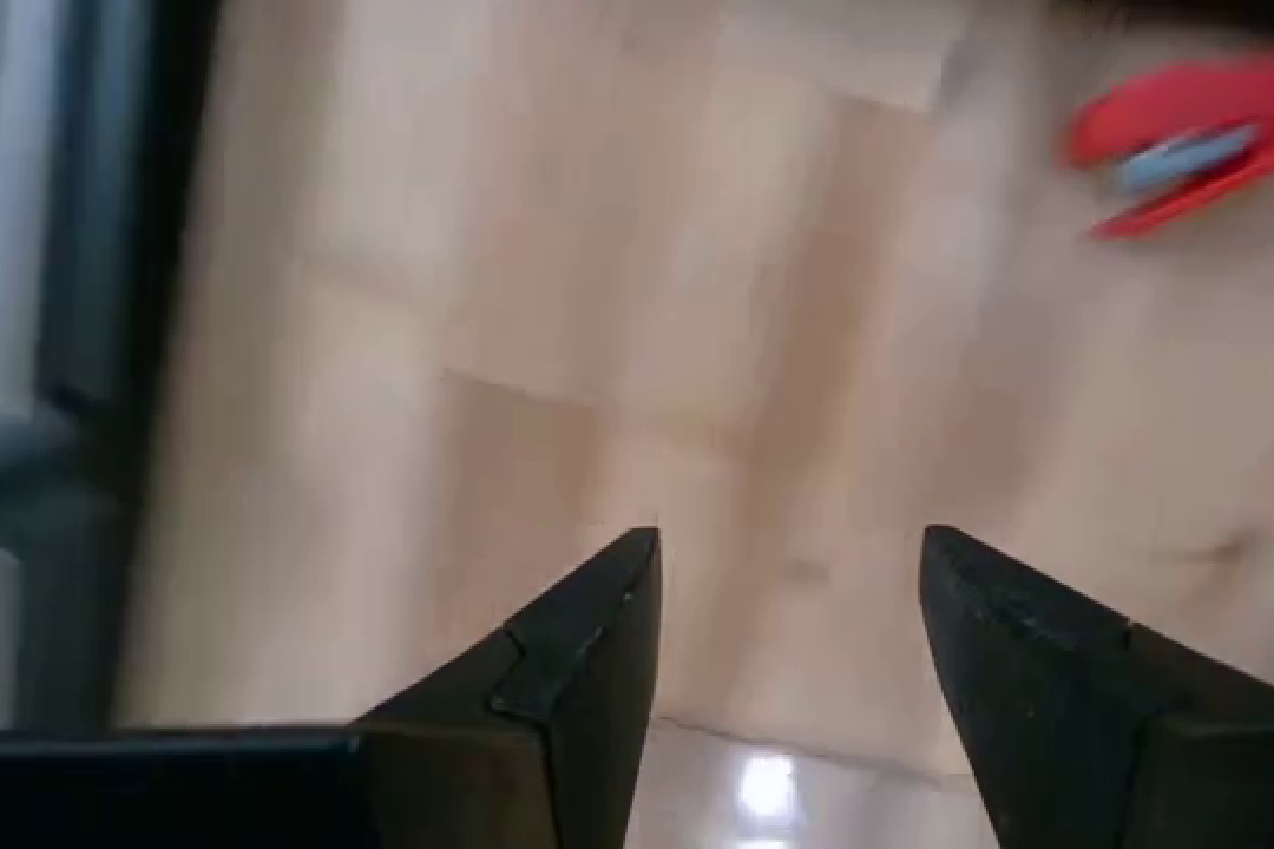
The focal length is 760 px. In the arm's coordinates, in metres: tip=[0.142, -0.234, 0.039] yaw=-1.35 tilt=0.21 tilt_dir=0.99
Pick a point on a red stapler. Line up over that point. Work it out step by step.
Red stapler: at (1209, 130)
Going straight down, the gripper lands at: (817, 460)
Gap right in the picture ~ 0.064 m
Gap up in the picture ~ 0.063 m
Picture right, in the arm's axes = (cos(yaw), sin(yaw)) = (cos(-1.35), sin(-1.35)) = (0.219, -0.976)
Picture up, in the arm's axes = (-sin(yaw), cos(yaw)) = (0.976, 0.219)
Move = gap right * picture right + gap up * picture up = 0.064 * (0.219, -0.976) + 0.063 * (0.976, 0.219) = (0.076, -0.049) m
Target = tip + move = (0.142, -0.234) + (0.076, -0.049) = (0.218, -0.283) m
Length of the move = sqrt(0.076**2 + (-0.049)**2) = 0.090 m
Lined up before the move (within 0.02 m)? 0.090 >= 0.02, so no
